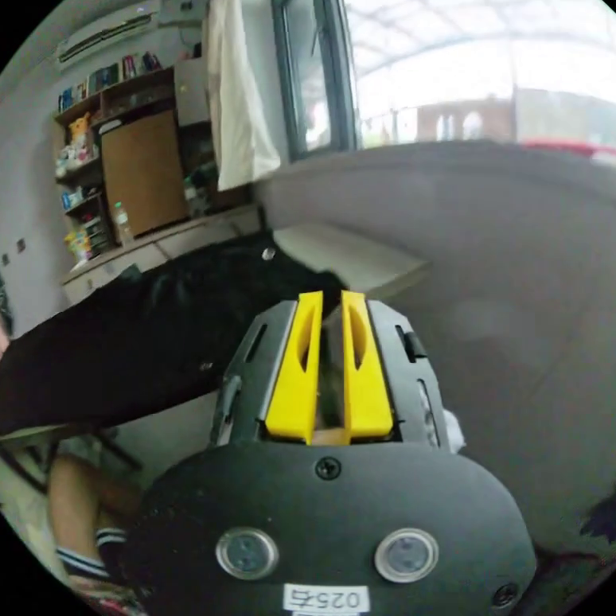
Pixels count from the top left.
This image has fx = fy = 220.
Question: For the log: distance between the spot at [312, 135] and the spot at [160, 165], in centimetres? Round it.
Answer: About 100 cm.

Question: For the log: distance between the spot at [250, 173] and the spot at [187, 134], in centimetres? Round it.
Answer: About 82 cm.

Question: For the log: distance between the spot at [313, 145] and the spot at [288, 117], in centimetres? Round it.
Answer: About 32 cm.

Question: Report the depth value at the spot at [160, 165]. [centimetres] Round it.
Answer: About 109 cm.

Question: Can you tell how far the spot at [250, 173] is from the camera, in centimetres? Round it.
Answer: About 105 cm.

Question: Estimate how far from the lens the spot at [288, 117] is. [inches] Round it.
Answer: About 48 in.

